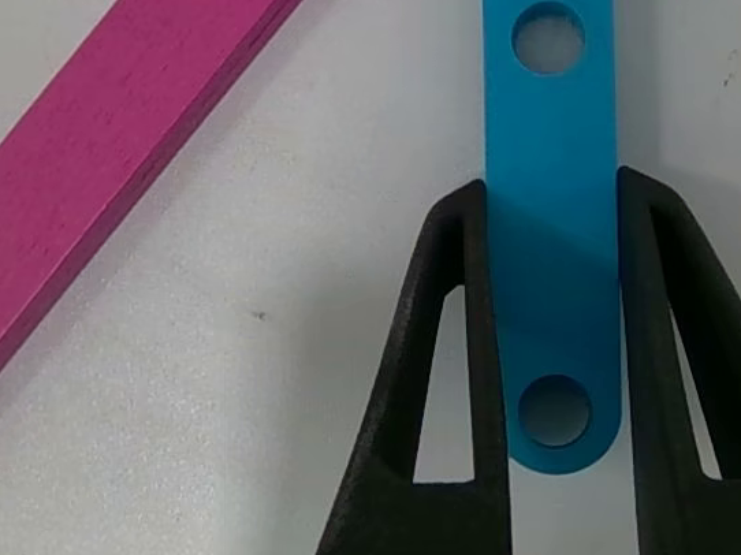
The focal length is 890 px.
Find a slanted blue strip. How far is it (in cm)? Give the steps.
Pixel: (576, 171)
Edge pixels: (486, 108), (614, 106)
Apparent span = √((614 − 486)² + (108 − 106)²) = 128 px
Actual span ≈ 1.7 cm
Distance from the camera = focal length × actual span ÷ apparent span = 890 × 1.7 ÷ 128 = 11.8 cm
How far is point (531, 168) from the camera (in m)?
0.120
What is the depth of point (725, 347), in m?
0.101
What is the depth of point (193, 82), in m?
0.123
